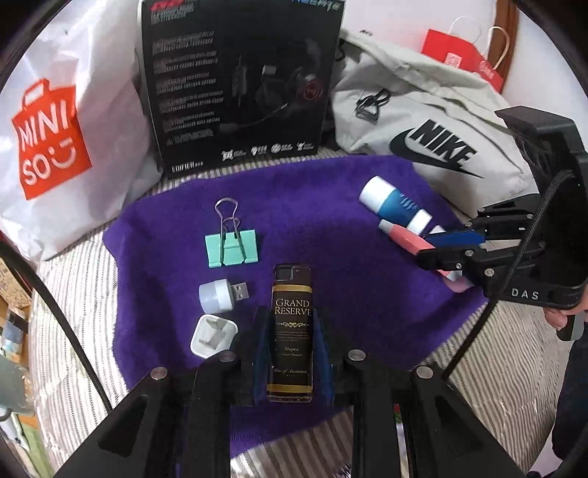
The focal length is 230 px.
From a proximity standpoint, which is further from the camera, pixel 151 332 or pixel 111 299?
pixel 111 299

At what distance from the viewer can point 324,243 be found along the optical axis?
0.20 meters

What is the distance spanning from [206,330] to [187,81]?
0.747ft

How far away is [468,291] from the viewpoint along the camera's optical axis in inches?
6.91

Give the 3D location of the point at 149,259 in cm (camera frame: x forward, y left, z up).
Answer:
(16.4, 11.9, -0.3)

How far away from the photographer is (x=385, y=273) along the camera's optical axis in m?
0.19

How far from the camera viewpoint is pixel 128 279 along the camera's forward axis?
5.32 inches

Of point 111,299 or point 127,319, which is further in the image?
point 111,299

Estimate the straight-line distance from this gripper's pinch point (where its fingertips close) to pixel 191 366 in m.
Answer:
0.08

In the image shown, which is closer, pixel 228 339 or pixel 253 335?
pixel 253 335

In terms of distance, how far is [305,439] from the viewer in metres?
0.12

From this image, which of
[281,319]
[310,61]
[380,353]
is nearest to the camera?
[281,319]

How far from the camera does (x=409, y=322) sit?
16.7 cm

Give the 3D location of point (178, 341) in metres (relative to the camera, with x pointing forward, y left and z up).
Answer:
(0.143, 0.083, -0.063)

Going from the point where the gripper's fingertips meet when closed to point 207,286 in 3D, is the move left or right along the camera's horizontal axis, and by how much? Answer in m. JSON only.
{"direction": "left", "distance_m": 0.058}

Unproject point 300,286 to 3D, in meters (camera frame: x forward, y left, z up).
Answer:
(0.127, -0.005, -0.018)

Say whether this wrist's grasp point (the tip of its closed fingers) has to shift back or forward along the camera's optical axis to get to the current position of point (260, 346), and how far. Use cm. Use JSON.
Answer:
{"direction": "back", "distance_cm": 4.5}

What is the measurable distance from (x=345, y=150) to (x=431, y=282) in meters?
0.22

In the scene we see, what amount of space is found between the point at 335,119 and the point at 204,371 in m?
0.33

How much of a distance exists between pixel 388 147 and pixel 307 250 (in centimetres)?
19.3

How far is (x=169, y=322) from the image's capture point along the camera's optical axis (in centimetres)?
14.7

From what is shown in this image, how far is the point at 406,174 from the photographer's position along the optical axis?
0.25 meters

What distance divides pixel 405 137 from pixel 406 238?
164 mm

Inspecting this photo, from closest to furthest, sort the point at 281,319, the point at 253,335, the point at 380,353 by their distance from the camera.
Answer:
1. the point at 253,335
2. the point at 281,319
3. the point at 380,353

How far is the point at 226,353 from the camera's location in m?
0.08

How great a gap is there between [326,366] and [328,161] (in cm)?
21.5

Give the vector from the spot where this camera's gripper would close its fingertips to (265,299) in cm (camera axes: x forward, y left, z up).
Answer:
(3.9, 1.9, 0.1)
